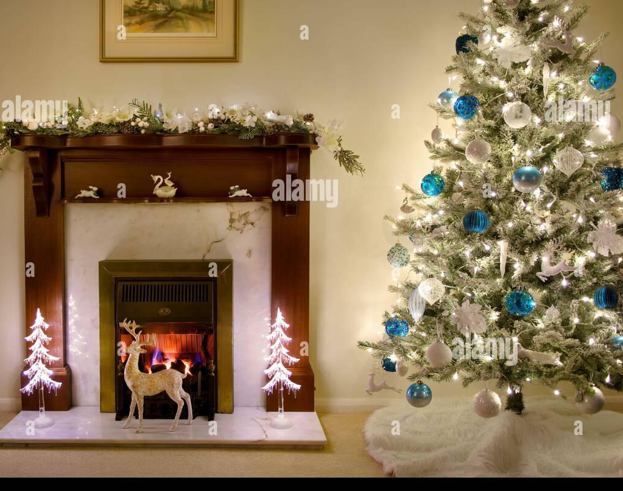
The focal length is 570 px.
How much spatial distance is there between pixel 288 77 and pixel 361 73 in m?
0.47

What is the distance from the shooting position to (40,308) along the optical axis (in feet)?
11.6

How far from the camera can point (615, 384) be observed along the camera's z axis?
286 cm

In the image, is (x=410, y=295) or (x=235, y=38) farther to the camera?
(x=235, y=38)

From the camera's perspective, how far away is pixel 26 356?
3.65 metres

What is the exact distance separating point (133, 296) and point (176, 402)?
2.20ft

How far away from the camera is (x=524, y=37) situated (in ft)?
9.26

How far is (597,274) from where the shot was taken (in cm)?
284

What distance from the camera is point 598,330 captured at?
2.82 metres

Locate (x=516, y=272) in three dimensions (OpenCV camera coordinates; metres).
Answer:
(1.01, 0.13, 2.84)

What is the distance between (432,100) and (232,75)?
51.0 inches

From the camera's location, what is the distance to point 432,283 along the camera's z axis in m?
2.85

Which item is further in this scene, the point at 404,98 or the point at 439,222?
the point at 404,98

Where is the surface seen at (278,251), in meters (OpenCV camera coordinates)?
(-0.20, 0.04, 3.51)

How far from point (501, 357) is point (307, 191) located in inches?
57.6

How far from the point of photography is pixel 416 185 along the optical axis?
3687 millimetres

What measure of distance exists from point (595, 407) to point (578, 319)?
0.41m

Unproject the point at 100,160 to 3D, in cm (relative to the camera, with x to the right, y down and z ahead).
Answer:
(-129, -52, 345)

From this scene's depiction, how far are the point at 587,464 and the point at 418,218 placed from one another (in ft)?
4.88

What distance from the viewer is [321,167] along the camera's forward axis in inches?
144
